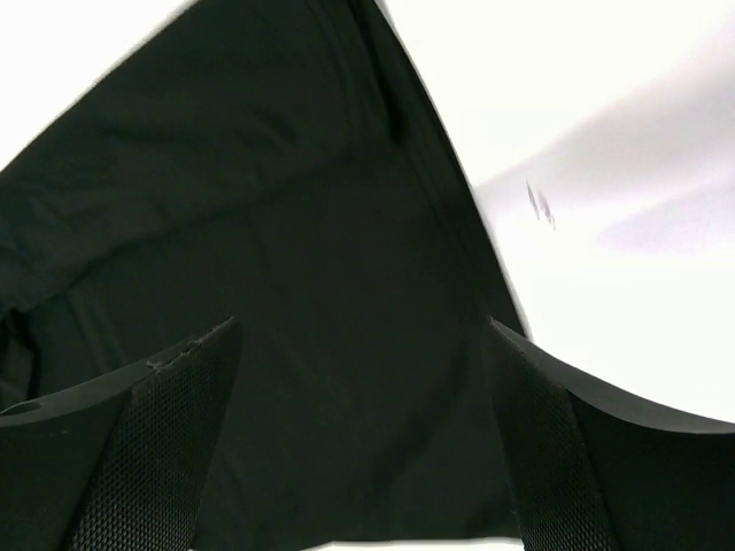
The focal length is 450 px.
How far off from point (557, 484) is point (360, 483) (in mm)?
216

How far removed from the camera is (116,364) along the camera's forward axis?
0.340 meters

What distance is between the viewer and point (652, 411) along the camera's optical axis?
76mm

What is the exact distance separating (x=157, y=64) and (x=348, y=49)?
0.390 ft

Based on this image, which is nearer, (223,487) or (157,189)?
(157,189)

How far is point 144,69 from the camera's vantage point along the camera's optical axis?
0.838 feet

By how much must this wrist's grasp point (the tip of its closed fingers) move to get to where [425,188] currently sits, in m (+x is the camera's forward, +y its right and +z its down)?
(0.065, 0.028, -0.059)

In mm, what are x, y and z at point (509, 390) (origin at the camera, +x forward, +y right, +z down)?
(122, 36, 32)

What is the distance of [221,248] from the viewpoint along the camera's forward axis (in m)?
0.271

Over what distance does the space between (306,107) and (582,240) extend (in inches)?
5.74

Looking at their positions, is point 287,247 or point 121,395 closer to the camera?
point 121,395

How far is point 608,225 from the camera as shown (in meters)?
0.190

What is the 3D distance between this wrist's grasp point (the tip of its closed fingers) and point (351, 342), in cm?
10.7

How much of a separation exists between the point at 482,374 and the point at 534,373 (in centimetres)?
13.2

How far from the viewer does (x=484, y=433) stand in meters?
0.238

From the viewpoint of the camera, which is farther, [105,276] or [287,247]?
[105,276]

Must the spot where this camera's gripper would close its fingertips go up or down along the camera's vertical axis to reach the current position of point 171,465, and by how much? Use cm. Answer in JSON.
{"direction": "down", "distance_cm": 2.5}

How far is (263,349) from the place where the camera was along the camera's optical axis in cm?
28.0

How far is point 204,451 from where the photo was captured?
12.2 centimetres

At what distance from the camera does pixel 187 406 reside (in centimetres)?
11.1

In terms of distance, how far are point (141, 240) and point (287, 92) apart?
0.146 metres

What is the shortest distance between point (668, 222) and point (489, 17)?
0.111m

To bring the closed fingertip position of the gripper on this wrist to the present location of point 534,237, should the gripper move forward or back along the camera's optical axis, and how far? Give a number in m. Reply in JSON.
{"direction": "forward", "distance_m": 0.053}

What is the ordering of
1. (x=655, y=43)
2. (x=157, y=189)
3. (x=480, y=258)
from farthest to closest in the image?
(x=157, y=189) > (x=480, y=258) > (x=655, y=43)

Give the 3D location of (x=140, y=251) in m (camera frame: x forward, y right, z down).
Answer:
(0.297, -0.157, -0.013)

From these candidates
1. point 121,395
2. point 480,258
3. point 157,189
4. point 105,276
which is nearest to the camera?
point 121,395

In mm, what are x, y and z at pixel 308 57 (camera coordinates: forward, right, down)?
(217, -34, -104)
